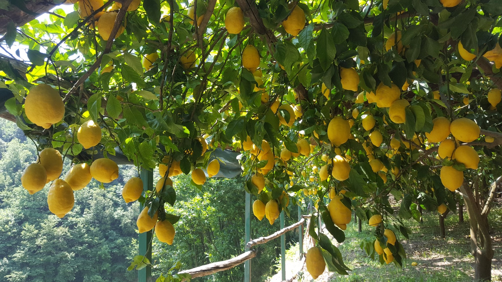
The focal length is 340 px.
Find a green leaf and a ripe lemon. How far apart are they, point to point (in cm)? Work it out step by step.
Green leaf: pixel (325, 49), depth ≈ 83.4 cm
Ripe lemon: pixel (44, 106), depth ≈ 75.4 cm
Difference across the image ≈ 65.9 cm
Depth difference = 83.4 - 75.4 = 8.0 cm
Distance = sqrt(difference across the image^2 + depth difference^2) = sqrt(65.9^2 + 8.0^2) = 66.4 cm
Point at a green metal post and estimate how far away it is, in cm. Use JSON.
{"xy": [145, 235], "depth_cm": 249.4}
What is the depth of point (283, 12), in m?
0.952
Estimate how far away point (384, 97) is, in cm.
98.0
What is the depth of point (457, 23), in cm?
85.8
